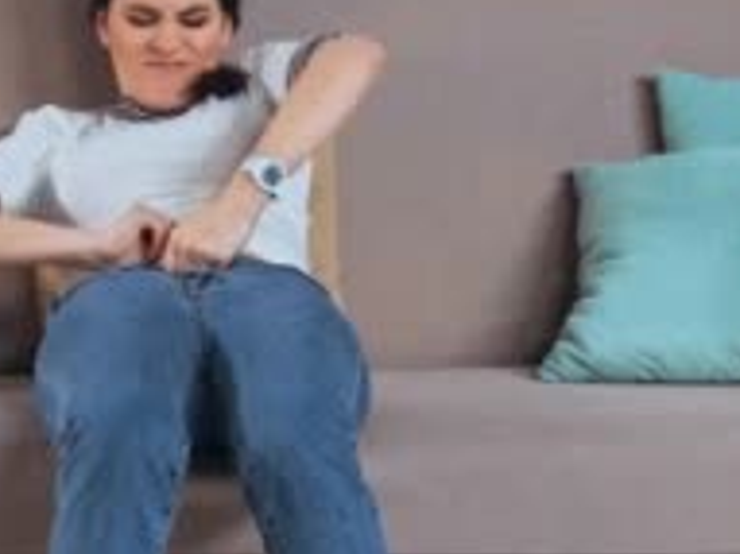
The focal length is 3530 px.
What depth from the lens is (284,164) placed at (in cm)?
404

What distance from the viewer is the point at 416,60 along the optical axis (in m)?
4.58

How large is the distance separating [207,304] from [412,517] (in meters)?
0.33

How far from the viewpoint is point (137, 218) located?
156 inches

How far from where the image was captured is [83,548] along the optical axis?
141 inches

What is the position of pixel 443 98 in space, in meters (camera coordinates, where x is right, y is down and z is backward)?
(0.09, -0.23, -4.56)

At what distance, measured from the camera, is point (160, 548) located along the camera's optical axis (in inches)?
143

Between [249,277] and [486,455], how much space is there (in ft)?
1.07

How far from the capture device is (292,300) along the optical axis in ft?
12.7

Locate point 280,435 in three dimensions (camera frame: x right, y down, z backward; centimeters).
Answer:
(-9, 16, -365)

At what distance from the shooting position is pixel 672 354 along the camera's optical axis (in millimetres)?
4209

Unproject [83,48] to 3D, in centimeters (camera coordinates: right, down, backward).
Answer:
(-37, -29, -450)

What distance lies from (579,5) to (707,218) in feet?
1.42

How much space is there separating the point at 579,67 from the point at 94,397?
1156 mm

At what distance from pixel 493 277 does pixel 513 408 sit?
0.54m

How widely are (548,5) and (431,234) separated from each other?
0.35 meters

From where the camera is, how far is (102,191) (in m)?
4.16

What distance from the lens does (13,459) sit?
384 cm
